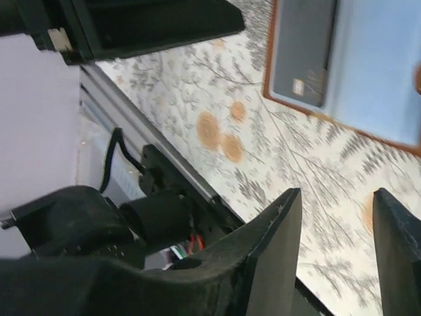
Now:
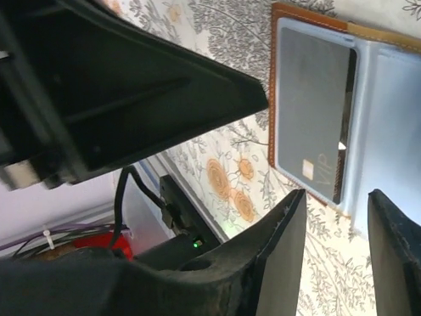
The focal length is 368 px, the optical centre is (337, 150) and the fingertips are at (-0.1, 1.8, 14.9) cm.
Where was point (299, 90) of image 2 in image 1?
[295, 26]
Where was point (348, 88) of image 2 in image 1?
[332, 15]
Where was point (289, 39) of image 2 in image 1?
out of view
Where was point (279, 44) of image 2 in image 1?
out of view
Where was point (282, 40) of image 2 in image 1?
out of view
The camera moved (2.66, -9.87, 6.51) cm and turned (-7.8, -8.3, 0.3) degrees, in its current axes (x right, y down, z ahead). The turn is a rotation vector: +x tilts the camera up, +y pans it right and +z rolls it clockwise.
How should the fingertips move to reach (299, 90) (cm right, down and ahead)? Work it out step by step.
Match in image 1: (295, 26)
Lens distortion: small
Corrected for the turn = (295, 26) rotated by (7.8, 8.3, -0.3) degrees = (347, -32)
Disparity in y = -32 - 90 = -122 px
Pixels from centre = -32 - 150 = -182 px
Depth = (focal length * move down - pixels from centre * move ahead) / disparity = (368 * (-9.87) - (-182) * 6.51) / (-122) = (-3632.16 - (-1184.82)) / (-122) = -2447.34 / (-122) = 20.1 cm
Right of the camera = (x - centre x) * depth / focal length = (299 - 337) * 20.1 / 368 = -2.1 cm
Down from the camera = (y - centre y) * depth / focal length = (90 - 150) * 20.1 / 368 = -3.3 cm
Offset = (right, down, depth) - fingertips = (-2.1, -3.3, 20.1) - (-0.1, 1.8, 14.9) = (-2.0, -5.1, 5.2) cm
Between the fingers? no
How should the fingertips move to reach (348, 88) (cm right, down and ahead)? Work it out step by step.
Match in image 1: (332, 15)
Lens distortion: small
Corrected for the turn = (332, 15) rotated by (7.8, 8.3, -0.3) degrees = (386, -47)
Disparity in y = -47 - 88 = -135 px
Pixels from centre = -47 - 150 = -197 px
Depth = (focal length * move down - pixels from centre * move ahead) / disparity = (368 * (-9.87) - (-197) * 6.51) / (-135) = (-3632.16 - (-1282.47)) / (-135) = -2349.69 / (-135) = 17.4 cm
Right of the camera = (x - centre x) * depth / focal length = (348 - 337) * 17.4 / 368 = 0.5 cm
Down from the camera = (y - centre y) * depth / focal length = (88 - 150) * 17.4 / 368 = -2.9 cm
Offset = (right, down, depth) - fingertips = (0.5, -2.9, 17.4) - (-0.1, 1.8, 14.9) = (0.6, -4.7, 2.5) cm
Between the fingers? no
